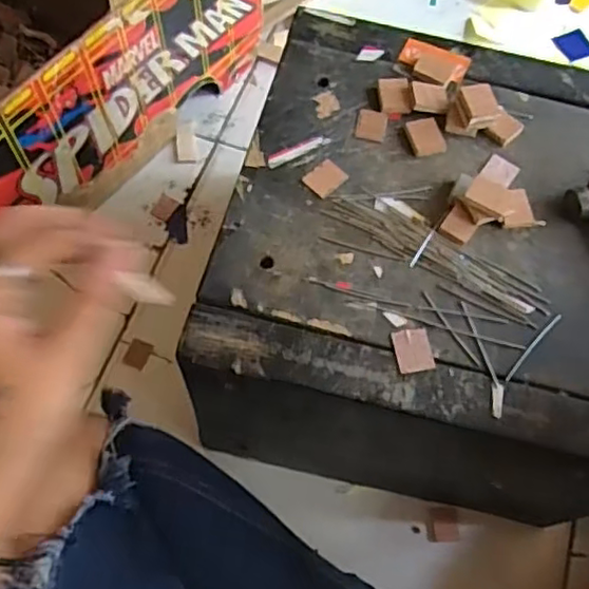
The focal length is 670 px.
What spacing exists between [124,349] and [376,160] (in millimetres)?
286

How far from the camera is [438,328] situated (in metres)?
0.37

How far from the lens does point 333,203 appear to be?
0.40m

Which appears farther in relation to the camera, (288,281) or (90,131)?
(90,131)

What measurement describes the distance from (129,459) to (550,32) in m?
0.66

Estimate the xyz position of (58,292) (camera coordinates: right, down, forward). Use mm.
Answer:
(-99, -1, 283)

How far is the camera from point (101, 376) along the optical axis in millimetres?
561

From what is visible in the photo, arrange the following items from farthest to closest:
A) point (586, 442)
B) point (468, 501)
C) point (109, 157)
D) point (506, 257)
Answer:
point (109, 157)
point (468, 501)
point (506, 257)
point (586, 442)

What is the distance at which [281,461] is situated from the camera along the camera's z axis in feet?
1.60

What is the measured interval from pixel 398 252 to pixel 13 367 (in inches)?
8.51

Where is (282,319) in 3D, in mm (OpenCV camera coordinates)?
(-7, 14, 367)

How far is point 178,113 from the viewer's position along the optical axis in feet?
2.25

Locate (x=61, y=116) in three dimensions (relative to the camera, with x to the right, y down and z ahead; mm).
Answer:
(-179, -137, 518)

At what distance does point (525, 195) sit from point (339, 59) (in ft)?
0.51

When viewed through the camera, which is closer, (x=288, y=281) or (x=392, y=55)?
(x=288, y=281)

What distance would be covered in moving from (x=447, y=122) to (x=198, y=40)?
0.29 meters

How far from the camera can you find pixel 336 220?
0.40m

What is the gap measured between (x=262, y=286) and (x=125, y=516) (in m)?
0.15

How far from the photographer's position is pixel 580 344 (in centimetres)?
37.0

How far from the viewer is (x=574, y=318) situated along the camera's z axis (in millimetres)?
377

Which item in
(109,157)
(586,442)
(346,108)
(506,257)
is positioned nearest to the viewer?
(586,442)

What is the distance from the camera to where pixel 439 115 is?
1.412 feet

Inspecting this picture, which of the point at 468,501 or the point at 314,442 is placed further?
the point at 468,501
